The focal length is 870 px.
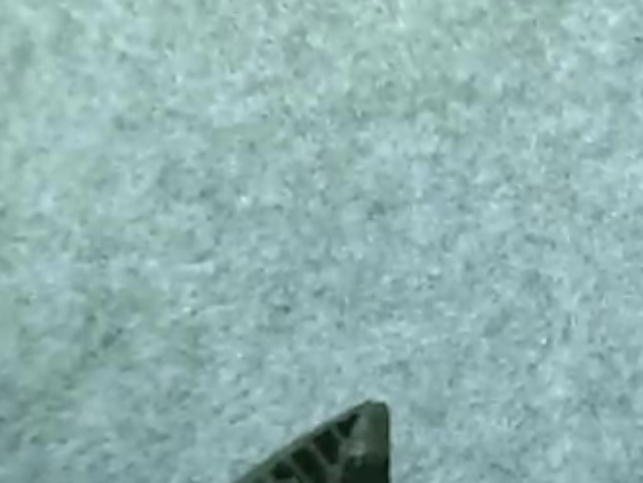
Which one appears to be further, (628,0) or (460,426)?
(628,0)

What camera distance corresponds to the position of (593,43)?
16.3cm

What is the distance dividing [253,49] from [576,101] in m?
0.060

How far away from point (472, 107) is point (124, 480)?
0.087 meters

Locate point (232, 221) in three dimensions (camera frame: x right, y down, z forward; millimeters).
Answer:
(-15, -3, 152)

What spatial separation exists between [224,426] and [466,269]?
0.048m

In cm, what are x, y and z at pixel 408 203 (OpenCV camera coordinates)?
(1.5, -0.7, 15.4)

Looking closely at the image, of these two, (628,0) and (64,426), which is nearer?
(64,426)

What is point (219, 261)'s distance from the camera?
0.150 m

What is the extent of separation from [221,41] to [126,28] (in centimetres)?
1.6

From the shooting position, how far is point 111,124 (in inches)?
6.16

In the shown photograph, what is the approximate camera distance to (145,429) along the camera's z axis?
143 millimetres

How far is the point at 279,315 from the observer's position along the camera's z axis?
148mm

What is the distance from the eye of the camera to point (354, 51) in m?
0.162

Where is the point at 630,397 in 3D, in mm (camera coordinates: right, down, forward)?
(53, 27, 145)

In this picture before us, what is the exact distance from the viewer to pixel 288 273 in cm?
15.0

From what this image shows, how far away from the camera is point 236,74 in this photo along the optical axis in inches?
6.28

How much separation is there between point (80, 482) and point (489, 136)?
9.0 centimetres

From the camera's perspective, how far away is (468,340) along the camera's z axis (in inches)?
5.80

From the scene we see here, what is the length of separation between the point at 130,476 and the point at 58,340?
24 millimetres
